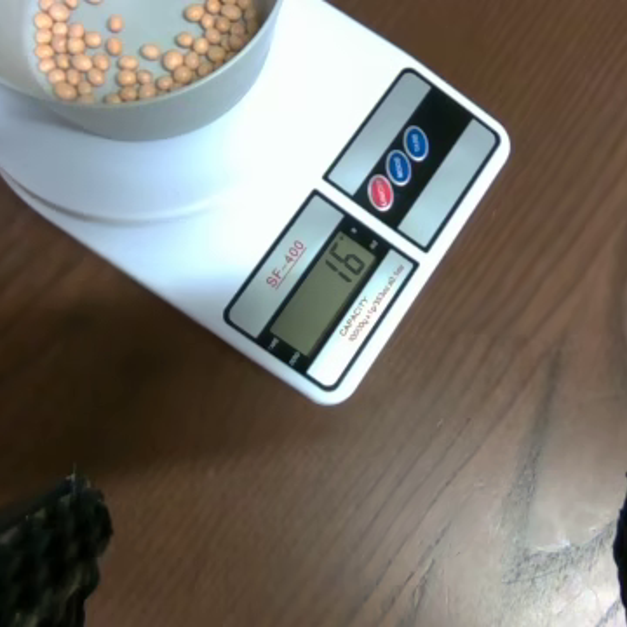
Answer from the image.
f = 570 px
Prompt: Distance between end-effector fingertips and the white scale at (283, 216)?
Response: ~16.5 cm.

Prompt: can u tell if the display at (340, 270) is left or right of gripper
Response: Left.

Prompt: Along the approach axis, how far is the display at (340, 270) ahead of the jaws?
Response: ~15.3 cm.

